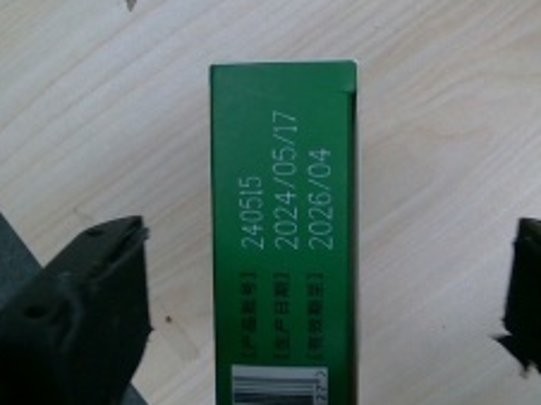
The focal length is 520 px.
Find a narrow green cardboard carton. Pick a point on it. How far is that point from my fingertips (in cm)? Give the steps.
Where the fingertips would meet: pixel (326, 257), depth ≈ 11.4 cm
Narrow green cardboard carton: pixel (283, 104), depth ≈ 9.7 cm
Ahead = object depth − fingertip depth = 9.7 − 11.4 = -1.7 cm
Right of the fingertips ≈ -0.9 cm
Down from the fingertips ≈ -3.0 cm
Straight-line distance = √(ahead² + right² + down²) = √((-1.7)² + (-0.9)² + (-3.0)²) = 3.6 cm
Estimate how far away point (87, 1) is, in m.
0.237
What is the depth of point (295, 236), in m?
0.100
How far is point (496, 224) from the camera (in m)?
0.238
